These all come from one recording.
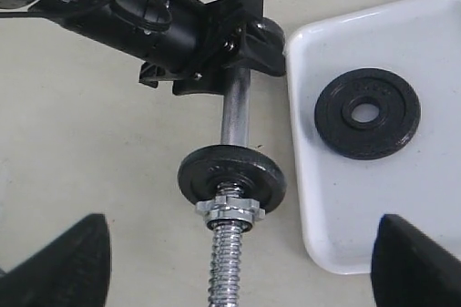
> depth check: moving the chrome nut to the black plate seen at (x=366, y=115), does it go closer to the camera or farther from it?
farther
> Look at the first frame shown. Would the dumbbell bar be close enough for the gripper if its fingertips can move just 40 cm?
Yep
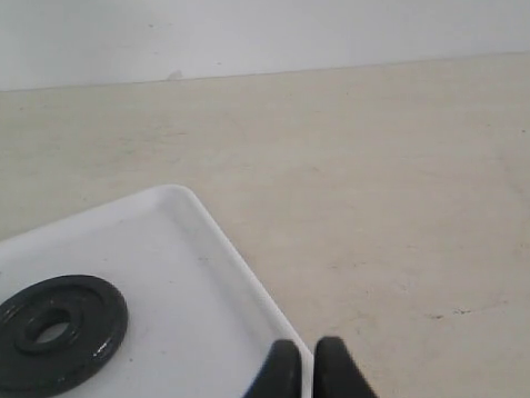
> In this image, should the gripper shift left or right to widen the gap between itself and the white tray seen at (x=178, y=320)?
right
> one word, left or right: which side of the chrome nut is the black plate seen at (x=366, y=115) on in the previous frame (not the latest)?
right
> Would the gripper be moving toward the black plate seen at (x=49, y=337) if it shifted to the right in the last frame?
Nope
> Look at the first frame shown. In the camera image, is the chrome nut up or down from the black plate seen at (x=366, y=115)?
down
